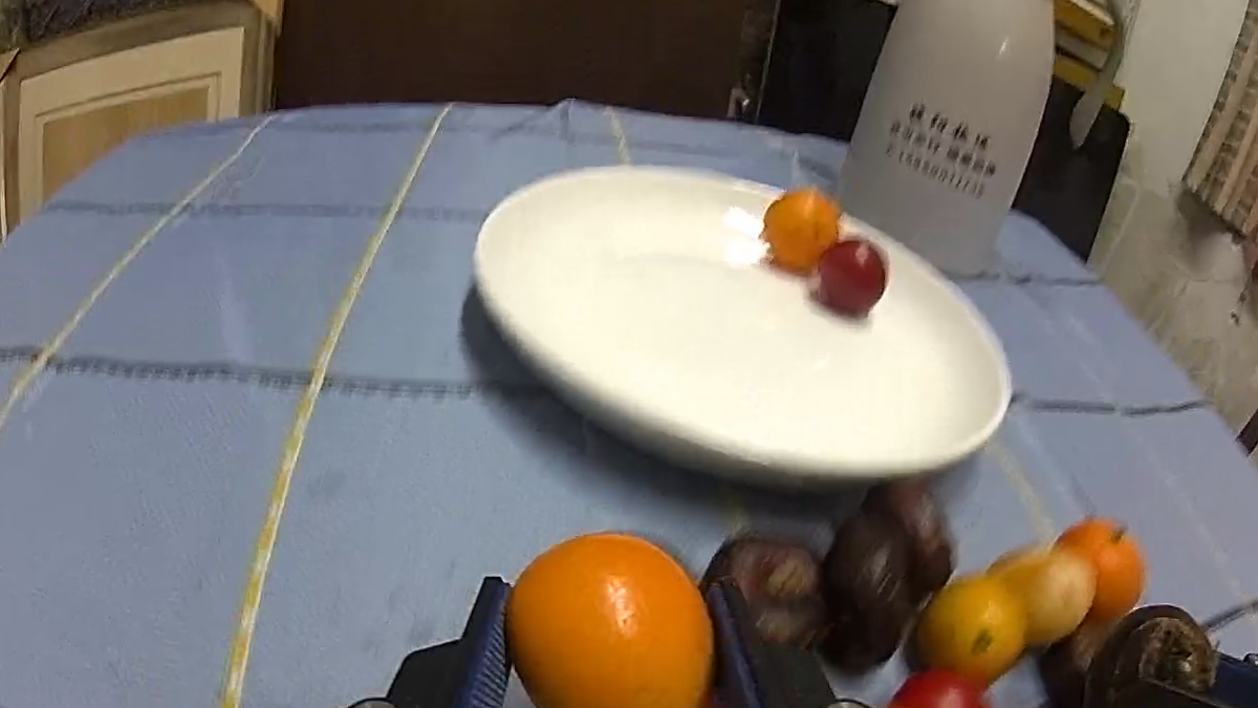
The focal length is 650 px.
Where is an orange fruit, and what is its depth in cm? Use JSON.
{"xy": [608, 625], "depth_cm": 9.8}
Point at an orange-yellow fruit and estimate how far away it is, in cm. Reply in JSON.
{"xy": [970, 629], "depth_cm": 16.3}
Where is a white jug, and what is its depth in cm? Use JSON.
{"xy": [958, 94], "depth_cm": 34.5}
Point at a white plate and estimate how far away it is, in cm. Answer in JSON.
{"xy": [637, 288], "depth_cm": 31.7}
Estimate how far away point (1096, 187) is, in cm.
111.5
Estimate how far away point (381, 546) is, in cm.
19.2
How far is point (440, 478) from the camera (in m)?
0.216
